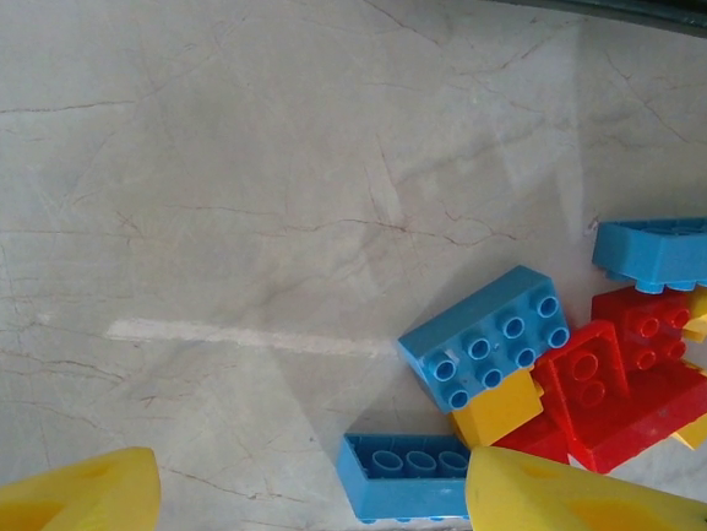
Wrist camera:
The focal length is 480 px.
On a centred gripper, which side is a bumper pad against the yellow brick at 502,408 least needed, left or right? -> Left.
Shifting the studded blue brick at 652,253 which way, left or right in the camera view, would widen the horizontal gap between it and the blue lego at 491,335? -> Right.
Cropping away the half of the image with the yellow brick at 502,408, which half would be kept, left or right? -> Left.
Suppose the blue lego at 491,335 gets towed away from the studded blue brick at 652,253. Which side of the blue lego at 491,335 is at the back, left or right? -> Right.
